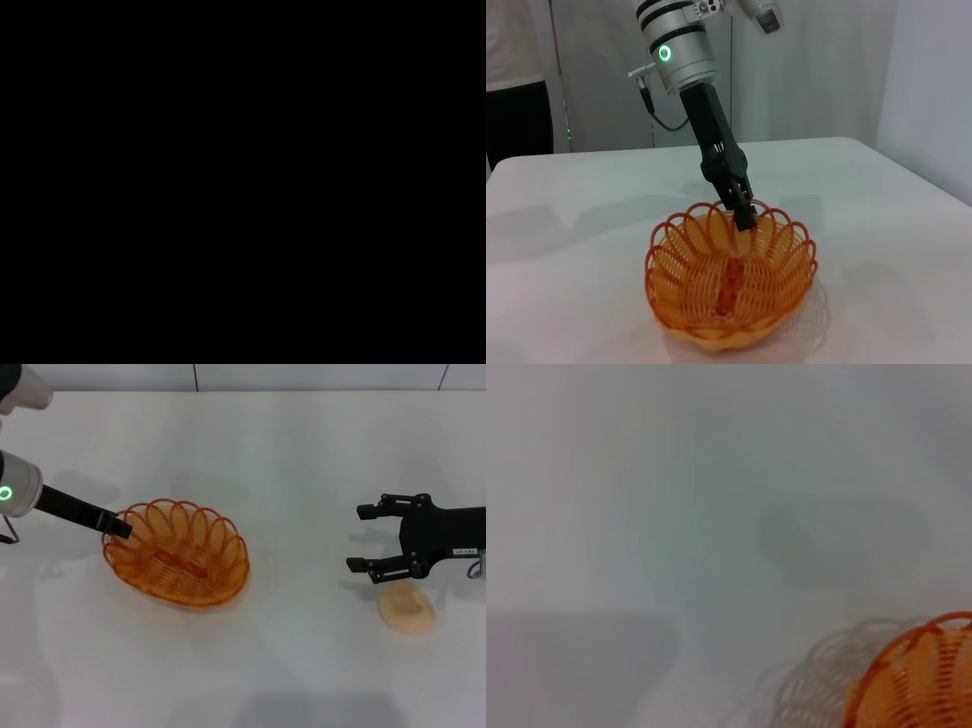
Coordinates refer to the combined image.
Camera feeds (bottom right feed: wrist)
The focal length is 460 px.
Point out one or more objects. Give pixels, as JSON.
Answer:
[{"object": "basket", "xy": [923, 682]}]

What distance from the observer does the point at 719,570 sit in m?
0.25

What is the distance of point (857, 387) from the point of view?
0.33 m

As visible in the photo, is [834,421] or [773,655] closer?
[773,655]

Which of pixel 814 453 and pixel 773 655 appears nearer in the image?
pixel 773 655

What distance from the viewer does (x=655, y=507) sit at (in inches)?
10.22

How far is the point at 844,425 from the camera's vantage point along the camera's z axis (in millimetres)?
310

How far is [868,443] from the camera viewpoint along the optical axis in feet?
1.01

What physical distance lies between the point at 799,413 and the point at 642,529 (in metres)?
0.13

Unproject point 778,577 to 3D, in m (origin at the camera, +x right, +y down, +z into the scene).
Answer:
(0.030, 0.017, 0.259)

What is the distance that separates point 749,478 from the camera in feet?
0.90

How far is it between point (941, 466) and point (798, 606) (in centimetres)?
15.2

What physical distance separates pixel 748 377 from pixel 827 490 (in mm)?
93

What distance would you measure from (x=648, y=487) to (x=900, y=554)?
0.15 meters

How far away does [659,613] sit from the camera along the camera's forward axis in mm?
238

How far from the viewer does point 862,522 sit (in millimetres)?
280

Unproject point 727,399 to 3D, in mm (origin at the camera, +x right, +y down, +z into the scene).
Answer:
(2, -94, 293)
